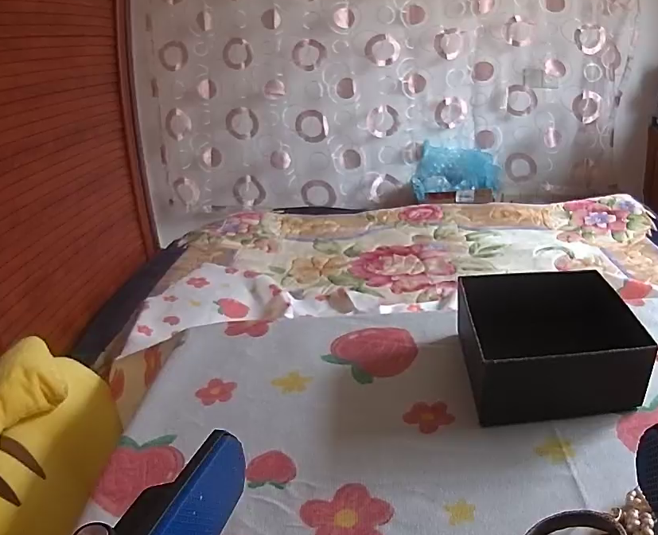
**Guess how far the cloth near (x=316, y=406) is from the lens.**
360 mm

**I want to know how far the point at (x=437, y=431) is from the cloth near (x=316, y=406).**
94 mm

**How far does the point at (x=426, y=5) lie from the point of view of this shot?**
1883 mm

